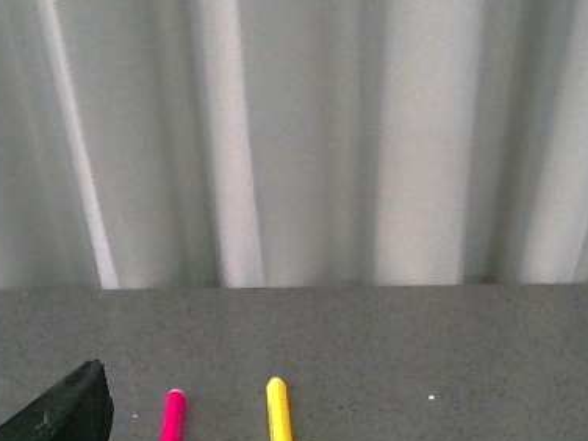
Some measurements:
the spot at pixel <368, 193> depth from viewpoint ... 65.1cm
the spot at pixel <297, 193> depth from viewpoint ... 63.0cm
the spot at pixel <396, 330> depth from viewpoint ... 58.3cm
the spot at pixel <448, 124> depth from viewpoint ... 57.5cm
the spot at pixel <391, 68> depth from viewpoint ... 56.7cm
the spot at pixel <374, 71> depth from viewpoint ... 58.6cm
